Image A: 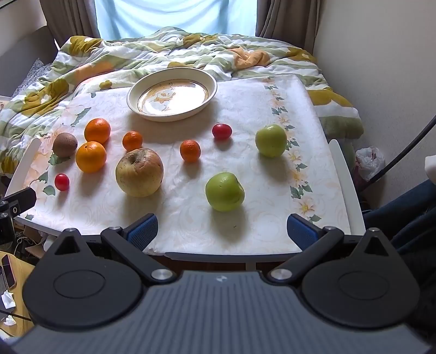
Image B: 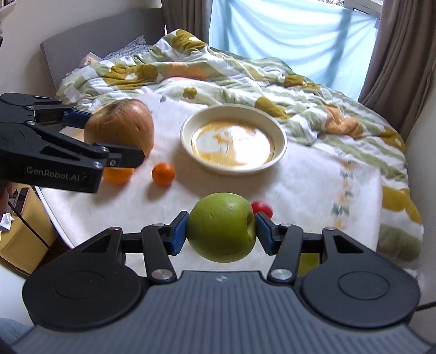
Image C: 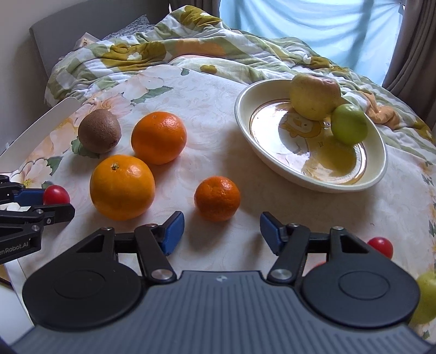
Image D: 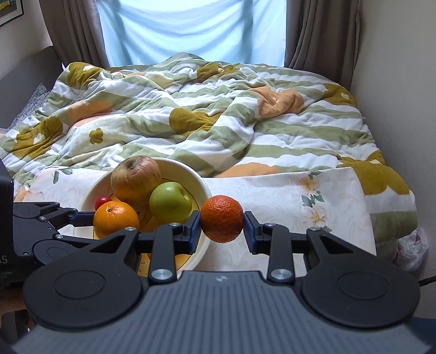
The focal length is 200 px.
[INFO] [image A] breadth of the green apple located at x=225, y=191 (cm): 4.7
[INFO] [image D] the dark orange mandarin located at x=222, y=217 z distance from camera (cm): 12.3
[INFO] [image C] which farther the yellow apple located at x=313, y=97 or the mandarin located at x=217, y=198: yellow apple
